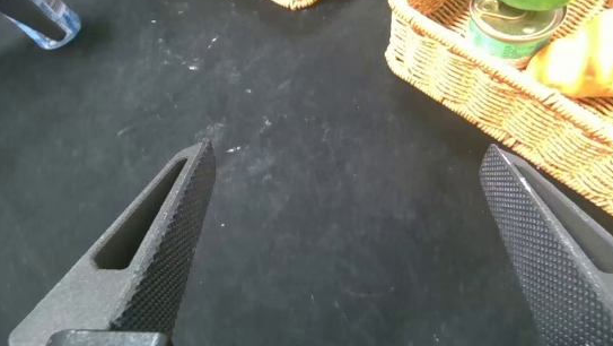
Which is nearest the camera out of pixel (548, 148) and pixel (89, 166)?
pixel (548, 148)
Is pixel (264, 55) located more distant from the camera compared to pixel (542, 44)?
Yes.
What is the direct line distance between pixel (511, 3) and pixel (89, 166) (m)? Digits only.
0.355
